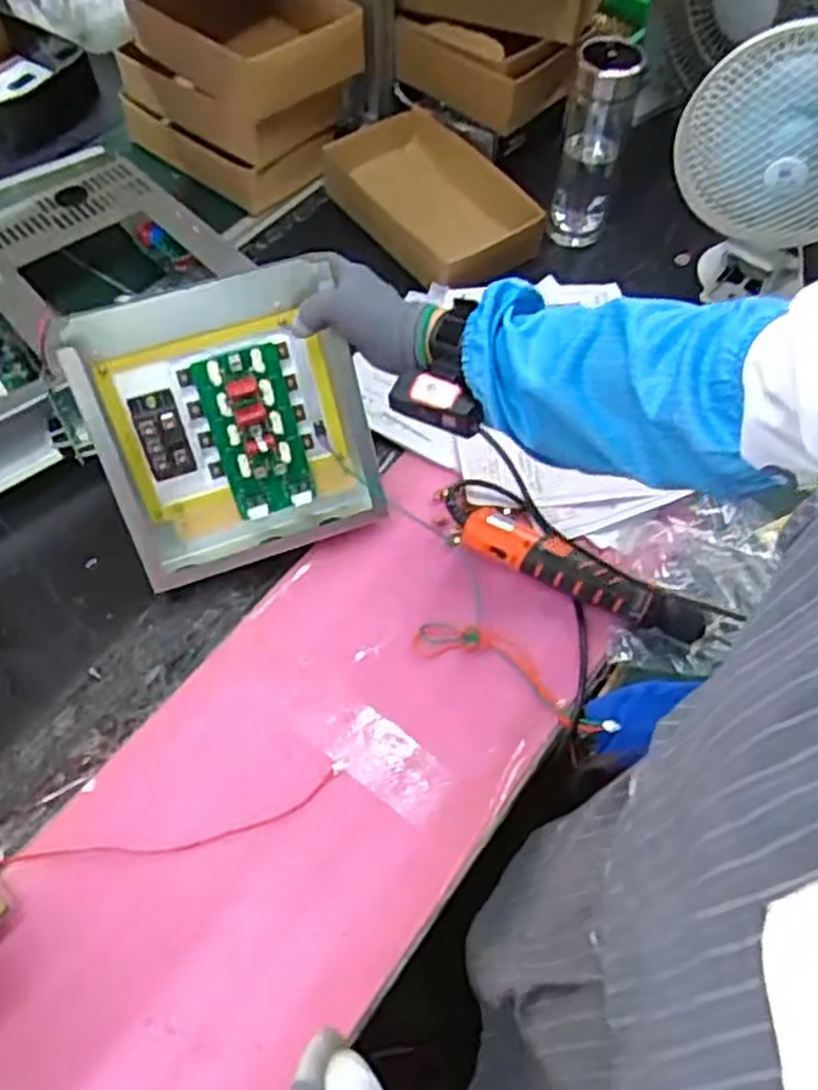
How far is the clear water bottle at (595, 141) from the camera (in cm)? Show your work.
Edge pixels: (616, 37), (564, 248)
Physical size ≈ 25.6 cm
Size in the image = sqrt((616 - 564)^2 + (248 - 37)^2) = 217 px
Focal length ≈ 800 px
Depth = focal length * physical size / size in the image = 800 * 25.6 / 217 = 94.4 cm
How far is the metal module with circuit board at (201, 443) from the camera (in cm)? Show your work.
Edge pixels: (186, 288), (263, 558)
Physical size ≈ 24.8 cm
Size in the image = sqrt((263 - 186)^2 + (558 - 288)^2) = 281 px
Depth = focal length * physical size / size in the image = 800 * 24.8 / 281 = 70.6 cm
